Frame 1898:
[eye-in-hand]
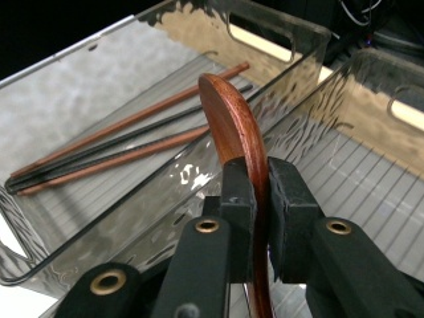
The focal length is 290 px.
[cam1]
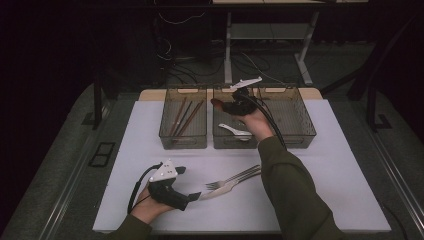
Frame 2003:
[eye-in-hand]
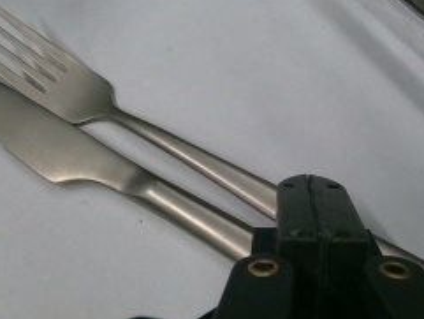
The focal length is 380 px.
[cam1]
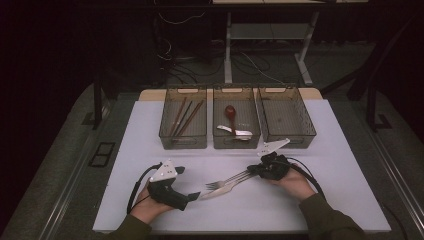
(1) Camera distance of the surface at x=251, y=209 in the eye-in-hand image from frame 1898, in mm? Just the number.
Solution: 72
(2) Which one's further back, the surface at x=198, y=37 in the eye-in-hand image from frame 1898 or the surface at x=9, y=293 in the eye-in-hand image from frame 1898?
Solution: surface at x=198, y=37 in the eye-in-hand image from frame 1898
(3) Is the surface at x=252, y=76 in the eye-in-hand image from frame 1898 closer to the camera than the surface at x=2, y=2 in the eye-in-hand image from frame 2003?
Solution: No.
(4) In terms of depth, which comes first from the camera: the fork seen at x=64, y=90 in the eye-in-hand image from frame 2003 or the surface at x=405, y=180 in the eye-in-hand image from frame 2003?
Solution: surface at x=405, y=180 in the eye-in-hand image from frame 2003
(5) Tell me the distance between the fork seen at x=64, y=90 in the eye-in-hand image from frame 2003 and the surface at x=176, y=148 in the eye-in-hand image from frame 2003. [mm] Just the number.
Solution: 56
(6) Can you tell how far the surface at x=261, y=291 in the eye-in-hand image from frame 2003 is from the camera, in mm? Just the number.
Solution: 61
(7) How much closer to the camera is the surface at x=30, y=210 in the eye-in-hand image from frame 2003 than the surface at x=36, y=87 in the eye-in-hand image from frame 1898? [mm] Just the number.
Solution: 99
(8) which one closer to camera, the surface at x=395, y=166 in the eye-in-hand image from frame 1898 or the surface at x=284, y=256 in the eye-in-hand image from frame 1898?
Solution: surface at x=284, y=256 in the eye-in-hand image from frame 1898
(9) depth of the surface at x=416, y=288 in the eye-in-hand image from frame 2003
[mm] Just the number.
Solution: 58
